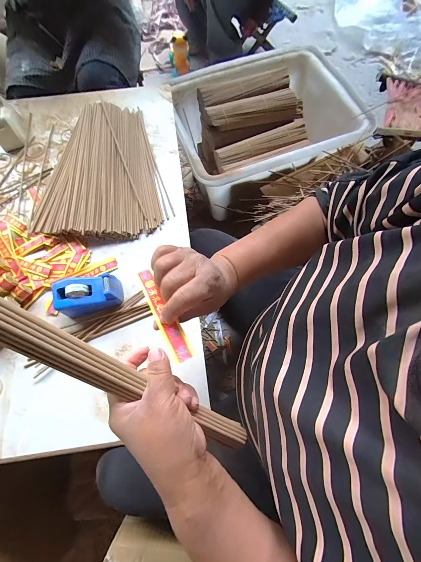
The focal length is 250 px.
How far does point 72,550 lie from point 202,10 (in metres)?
2.041

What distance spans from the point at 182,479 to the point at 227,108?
93.8cm

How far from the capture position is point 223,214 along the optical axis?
0.956 m

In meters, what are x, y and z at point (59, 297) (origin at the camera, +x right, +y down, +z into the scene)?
(-0.244, 0.028, 0.398)

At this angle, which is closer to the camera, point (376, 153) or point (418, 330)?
point (418, 330)

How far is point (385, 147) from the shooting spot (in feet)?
2.531

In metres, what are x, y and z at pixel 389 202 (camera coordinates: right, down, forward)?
(0.169, -0.073, 0.239)

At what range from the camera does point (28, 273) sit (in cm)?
45.5

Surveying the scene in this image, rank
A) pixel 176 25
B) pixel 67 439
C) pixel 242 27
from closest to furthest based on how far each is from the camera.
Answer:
pixel 67 439
pixel 242 27
pixel 176 25

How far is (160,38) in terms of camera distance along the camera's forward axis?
137.1 cm

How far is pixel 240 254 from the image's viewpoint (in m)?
0.302

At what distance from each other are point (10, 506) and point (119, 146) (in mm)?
899

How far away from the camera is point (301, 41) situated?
1343mm

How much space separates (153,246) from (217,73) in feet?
2.356

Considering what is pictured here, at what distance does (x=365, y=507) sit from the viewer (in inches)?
5.66

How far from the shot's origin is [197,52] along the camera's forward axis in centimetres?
145.1

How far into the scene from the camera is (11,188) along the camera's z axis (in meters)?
0.537

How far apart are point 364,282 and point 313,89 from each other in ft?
3.105

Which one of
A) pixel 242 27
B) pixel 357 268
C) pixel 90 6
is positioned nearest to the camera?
pixel 357 268

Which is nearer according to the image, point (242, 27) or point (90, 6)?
point (90, 6)

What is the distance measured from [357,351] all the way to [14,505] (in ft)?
2.916

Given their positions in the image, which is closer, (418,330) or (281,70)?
(418,330)

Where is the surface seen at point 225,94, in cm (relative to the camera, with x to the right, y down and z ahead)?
(4.7, -60.4, 83.2)
